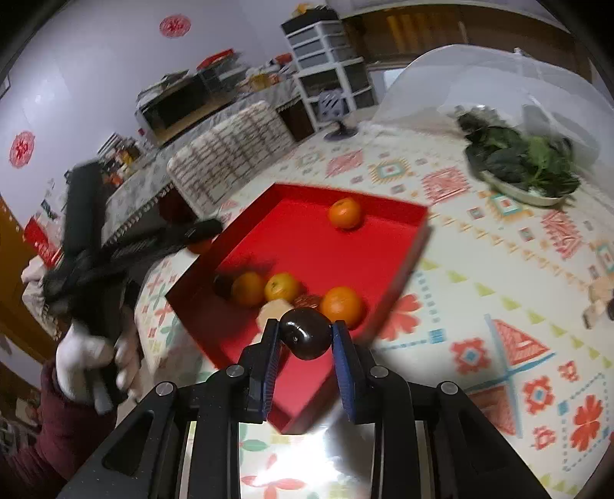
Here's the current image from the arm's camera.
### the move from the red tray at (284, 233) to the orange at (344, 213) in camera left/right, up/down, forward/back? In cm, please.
right 6.9 cm, up 1.4 cm, back 5.5 cm

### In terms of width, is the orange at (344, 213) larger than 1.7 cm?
yes

